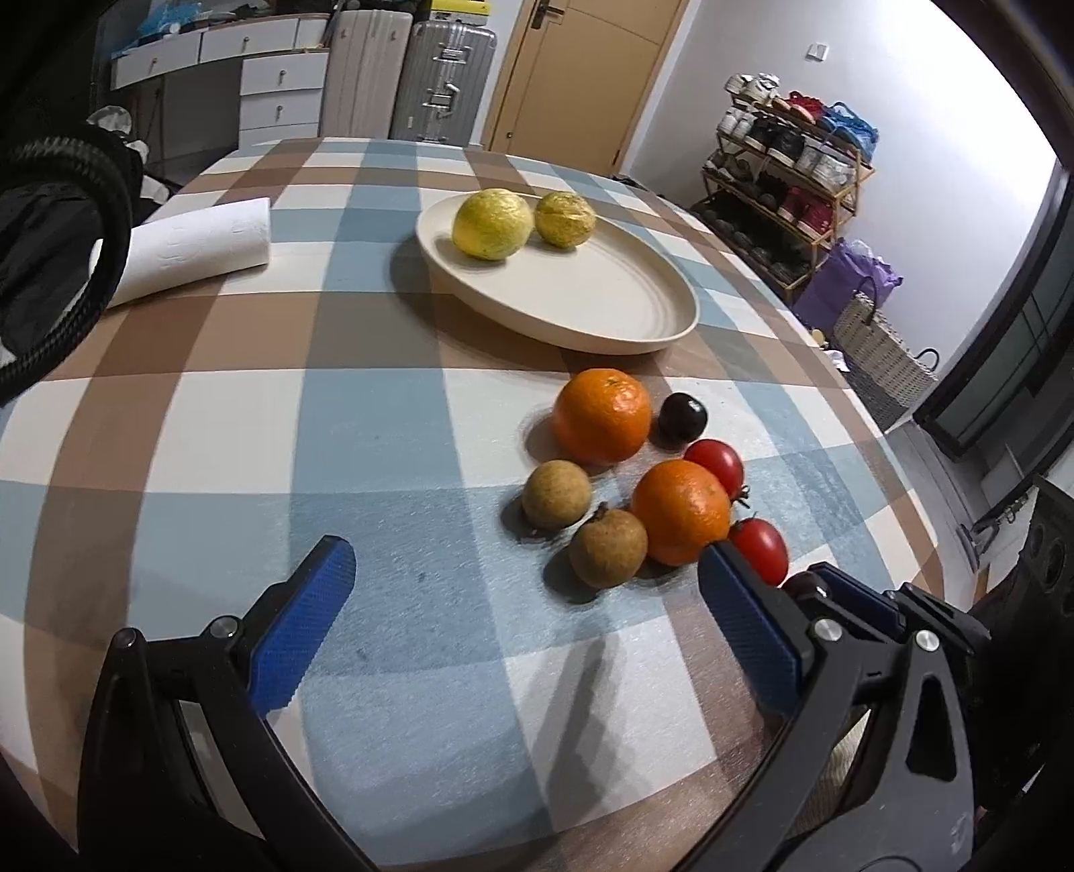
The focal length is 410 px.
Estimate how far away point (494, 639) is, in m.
0.120
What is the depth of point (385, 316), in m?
0.208
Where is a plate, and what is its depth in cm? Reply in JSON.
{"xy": [605, 302], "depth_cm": 27.3}
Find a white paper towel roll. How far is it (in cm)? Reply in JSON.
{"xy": [195, 248], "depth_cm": 16.3}
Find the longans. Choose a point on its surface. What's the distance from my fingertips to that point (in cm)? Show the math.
Where the fingertips would meet: pixel (525, 528), depth ≈ 13.1 cm
Longans: pixel (608, 547), depth ≈ 12.9 cm
Forward = object depth - fingertip depth = 12.9 - 13.1 = -0.2 cm
Right of the fingertips ≈ 2.7 cm
Down from the fingertips ≈ 0.7 cm
Distance = sqrt(forward^2 + right^2 + down^2) = sqrt((-0.2)^2 + 2.7^2 + 0.7^2) = 2.8 cm
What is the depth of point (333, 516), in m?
0.131
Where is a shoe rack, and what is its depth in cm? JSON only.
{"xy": [793, 181], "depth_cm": 121.4}
